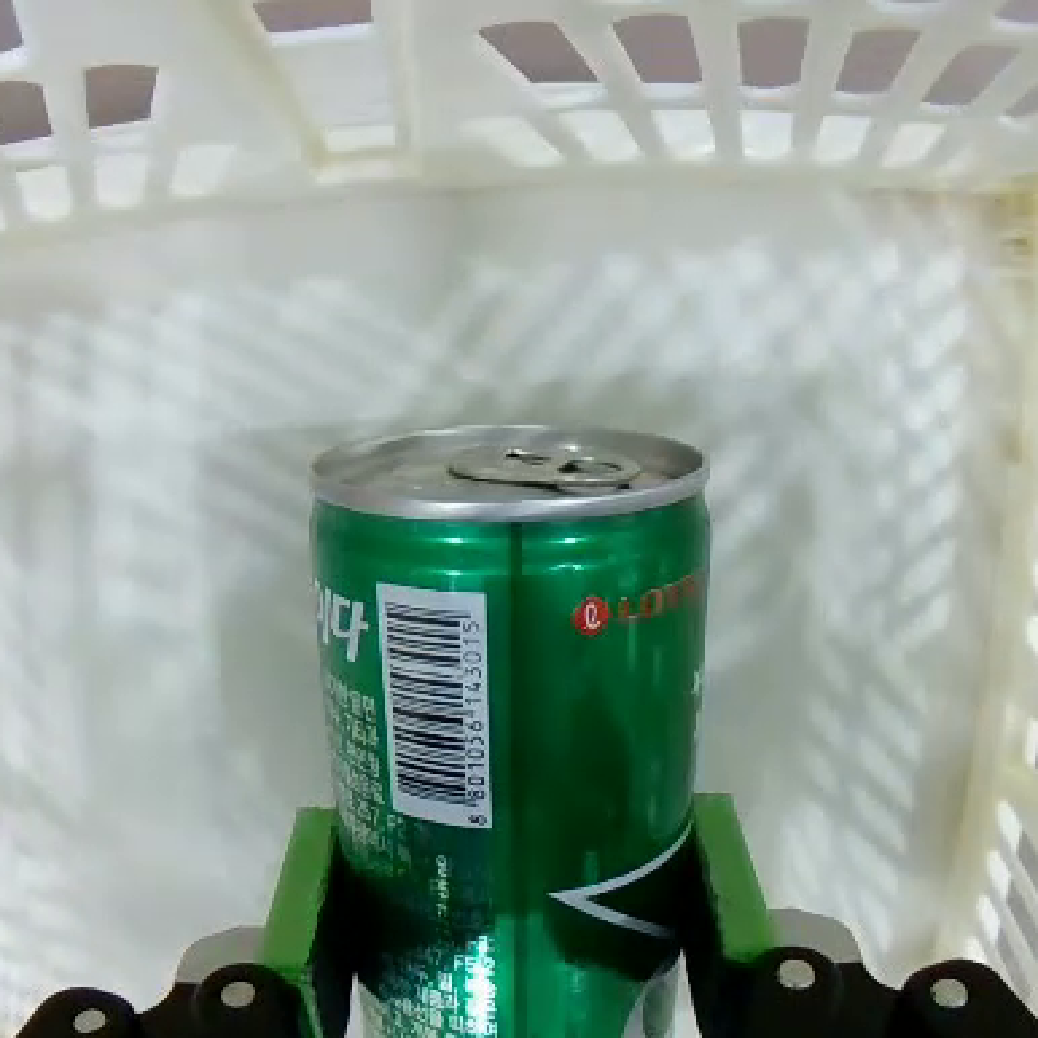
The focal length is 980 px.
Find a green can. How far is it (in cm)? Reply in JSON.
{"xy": [514, 738], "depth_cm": 11.1}
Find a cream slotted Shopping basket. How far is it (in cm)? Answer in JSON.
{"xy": [12, 549], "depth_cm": 16.1}
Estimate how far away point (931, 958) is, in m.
0.204
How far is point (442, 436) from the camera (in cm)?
13.4
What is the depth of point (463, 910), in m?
0.118
